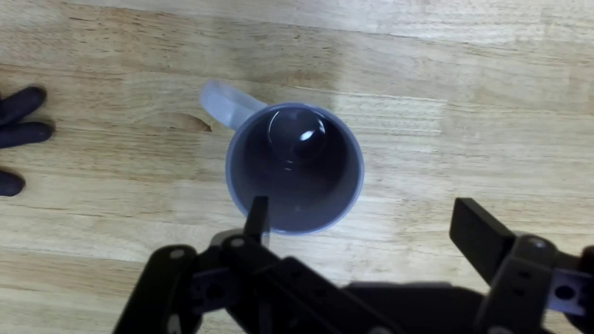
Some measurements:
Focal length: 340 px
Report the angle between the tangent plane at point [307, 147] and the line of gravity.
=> 87 degrees
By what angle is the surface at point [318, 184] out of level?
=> 88 degrees
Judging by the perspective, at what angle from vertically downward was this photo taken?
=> 18 degrees
